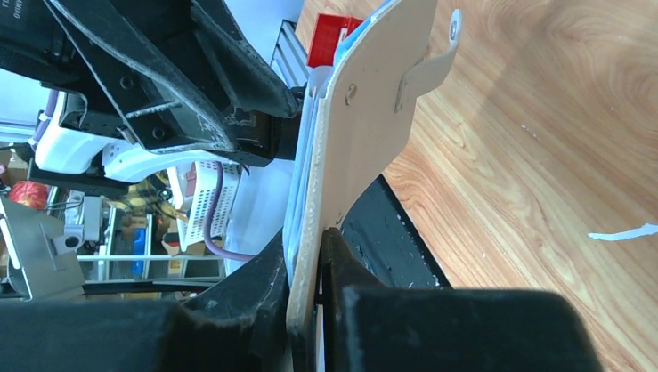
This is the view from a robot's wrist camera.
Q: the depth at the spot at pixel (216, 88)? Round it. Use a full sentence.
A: From where the picture was taken, the spot at pixel (216, 88) is about 8 inches away.
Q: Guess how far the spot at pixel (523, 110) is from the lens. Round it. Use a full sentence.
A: The scene depth at the spot at pixel (523, 110) is 9 inches.
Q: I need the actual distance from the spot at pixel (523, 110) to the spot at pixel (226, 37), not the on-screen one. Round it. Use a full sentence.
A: Measured in 3D, the distance from the spot at pixel (523, 110) to the spot at pixel (226, 37) is 7 inches.
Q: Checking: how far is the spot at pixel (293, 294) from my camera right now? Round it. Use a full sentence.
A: The spot at pixel (293, 294) has a depth from the camera of 4 inches.
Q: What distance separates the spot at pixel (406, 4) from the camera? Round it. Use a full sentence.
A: Along the camera's viewing axis, the spot at pixel (406, 4) is 6 inches out.
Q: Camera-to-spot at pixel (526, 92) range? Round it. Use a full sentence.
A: Measured from the camera, the spot at pixel (526, 92) is 9 inches away.
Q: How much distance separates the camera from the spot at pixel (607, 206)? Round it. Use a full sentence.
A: The spot at pixel (607, 206) lies at roughly 7 inches from the camera.
